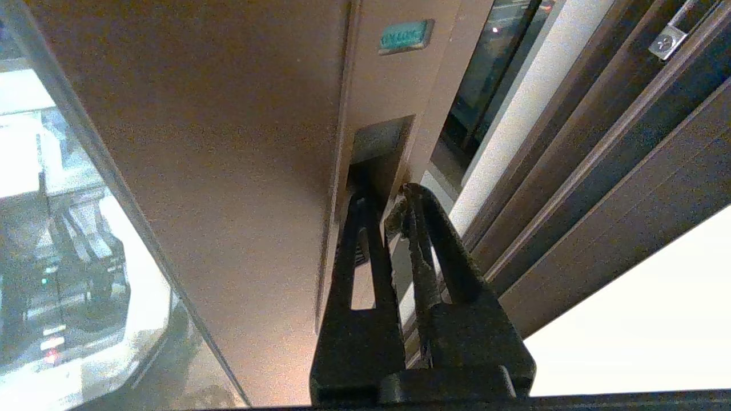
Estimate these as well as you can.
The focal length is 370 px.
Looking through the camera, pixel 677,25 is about 18.0 cm away.
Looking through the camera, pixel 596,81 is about 21.4 cm away.
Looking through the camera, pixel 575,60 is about 22.0 cm away.
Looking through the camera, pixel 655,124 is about 20.8 cm away.
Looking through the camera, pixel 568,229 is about 28.7 cm away.
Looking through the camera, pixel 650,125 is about 21.0 cm away.
